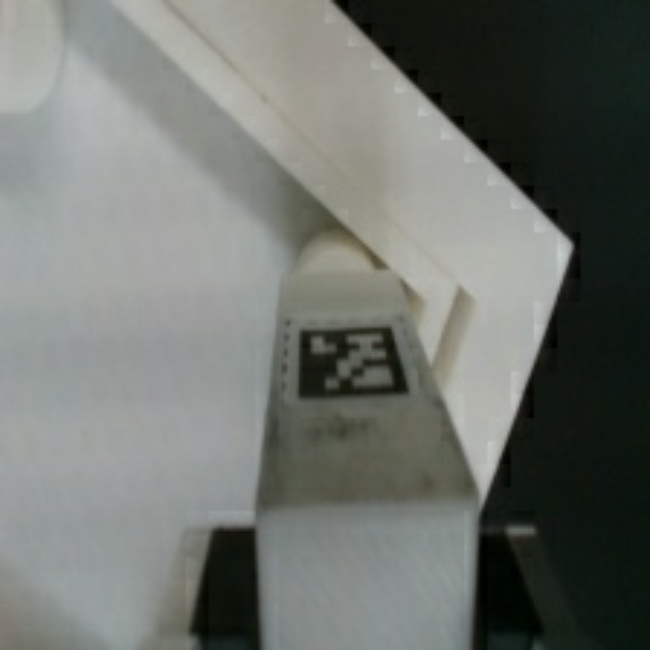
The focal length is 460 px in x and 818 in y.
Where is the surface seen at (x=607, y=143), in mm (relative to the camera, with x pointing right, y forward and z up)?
(89, 147, 32)

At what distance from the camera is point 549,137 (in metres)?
0.147

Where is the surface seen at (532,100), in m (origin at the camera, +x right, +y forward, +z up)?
(0.064, 0.146, 0.039)

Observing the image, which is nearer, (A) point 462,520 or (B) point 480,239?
(A) point 462,520

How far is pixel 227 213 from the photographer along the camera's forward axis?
0.487 ft

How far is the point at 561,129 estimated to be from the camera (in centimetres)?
14.7

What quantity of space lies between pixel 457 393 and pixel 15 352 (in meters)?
0.144

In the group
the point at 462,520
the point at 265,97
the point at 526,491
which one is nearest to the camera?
the point at 462,520

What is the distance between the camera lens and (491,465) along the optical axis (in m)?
0.130

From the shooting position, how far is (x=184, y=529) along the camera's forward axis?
164 mm

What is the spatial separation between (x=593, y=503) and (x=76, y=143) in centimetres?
18.7

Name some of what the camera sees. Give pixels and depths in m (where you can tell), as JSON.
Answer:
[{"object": "leg", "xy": [364, 436]}, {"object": "slab", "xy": [146, 262], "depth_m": 0.151}]

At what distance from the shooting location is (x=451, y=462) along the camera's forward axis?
0.211 feet

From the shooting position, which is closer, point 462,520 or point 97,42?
point 462,520

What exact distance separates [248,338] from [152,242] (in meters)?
0.035

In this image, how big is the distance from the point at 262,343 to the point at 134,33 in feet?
0.219

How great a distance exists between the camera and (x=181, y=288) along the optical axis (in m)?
0.152

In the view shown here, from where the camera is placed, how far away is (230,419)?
0.518ft
